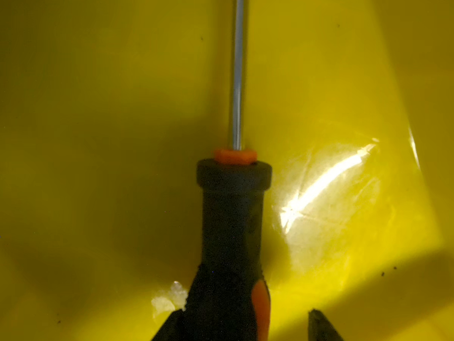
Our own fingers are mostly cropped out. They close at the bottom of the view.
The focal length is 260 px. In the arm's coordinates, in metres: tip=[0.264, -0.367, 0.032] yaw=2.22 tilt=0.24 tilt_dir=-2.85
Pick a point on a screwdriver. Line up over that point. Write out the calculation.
Screwdriver: at (228, 302)
Where the gripper would land: (248, 334)
Offset right in the image: about -0.008 m
Offset up in the image: about 0.021 m
Image right, in the arm's axes = (cos(yaw), sin(yaw)) = (cos(2.22), sin(2.22)) = (-0.605, 0.797)
Image up, in the arm's axes = (-sin(yaw), cos(yaw)) = (-0.797, -0.605)
Move = offset right * image right + offset up * image up = -0.008 * (-0.605, 0.797) + 0.021 * (-0.797, -0.605) = (-0.012, -0.019) m
New position = tip + move = (0.264, -0.367) + (-0.012, -0.019) = (0.252, -0.386) m
Distance to move = sqrt((-0.012)^2 + (-0.019)^2) = 0.022 m
Lined up before the move (within 0.02 m)? 0.022 >= 0.02, so no
